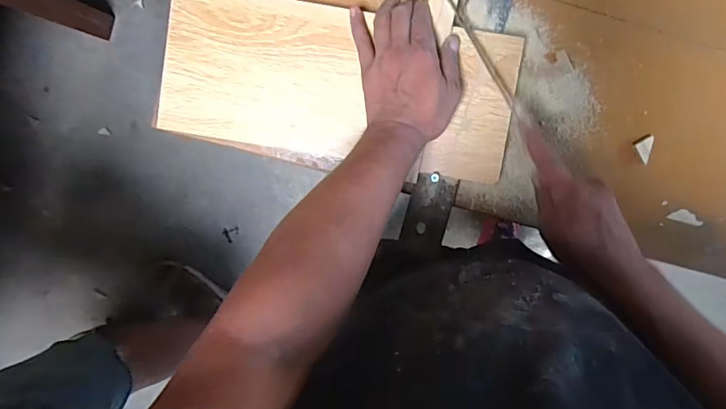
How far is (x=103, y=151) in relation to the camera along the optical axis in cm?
139.9

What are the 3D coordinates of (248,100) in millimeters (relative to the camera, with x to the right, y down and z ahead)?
(-120, -112, 499)

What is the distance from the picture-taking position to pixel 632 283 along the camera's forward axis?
0.364 m

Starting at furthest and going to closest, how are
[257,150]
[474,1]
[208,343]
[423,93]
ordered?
[257,150]
[474,1]
[423,93]
[208,343]

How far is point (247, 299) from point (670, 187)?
1.565 feet

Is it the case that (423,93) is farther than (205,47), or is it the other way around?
(205,47)

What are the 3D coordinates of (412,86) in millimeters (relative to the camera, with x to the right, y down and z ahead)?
(48, -112, 423)

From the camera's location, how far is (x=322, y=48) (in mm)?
485

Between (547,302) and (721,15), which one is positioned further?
(721,15)

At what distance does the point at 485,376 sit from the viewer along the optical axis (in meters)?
0.238

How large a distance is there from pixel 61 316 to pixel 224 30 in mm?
1267

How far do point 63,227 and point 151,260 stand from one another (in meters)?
0.253

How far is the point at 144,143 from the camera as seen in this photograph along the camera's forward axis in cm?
138.5

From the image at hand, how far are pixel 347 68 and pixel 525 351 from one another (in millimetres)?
339

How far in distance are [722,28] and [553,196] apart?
29.9 centimetres

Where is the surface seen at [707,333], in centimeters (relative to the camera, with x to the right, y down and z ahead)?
(28.0, 10.5, 34.8)

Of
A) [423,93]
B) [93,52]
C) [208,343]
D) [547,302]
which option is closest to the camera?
[208,343]

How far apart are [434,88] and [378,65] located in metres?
0.062

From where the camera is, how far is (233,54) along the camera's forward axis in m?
0.495

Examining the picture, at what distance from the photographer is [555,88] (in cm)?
48.4

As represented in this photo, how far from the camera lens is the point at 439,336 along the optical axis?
27.8cm

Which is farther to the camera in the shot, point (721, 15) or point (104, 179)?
point (104, 179)

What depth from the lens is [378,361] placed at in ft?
0.892
